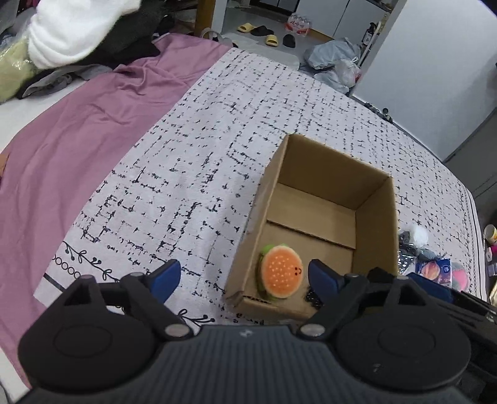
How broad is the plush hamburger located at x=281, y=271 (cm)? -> roughly 4.8 cm
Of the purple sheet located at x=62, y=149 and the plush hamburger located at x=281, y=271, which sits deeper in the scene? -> The purple sheet is more distant.
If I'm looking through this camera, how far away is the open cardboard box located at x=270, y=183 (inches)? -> I'd estimate 9.1 in.
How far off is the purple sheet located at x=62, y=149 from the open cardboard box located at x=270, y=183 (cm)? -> Close to 34.6 cm.
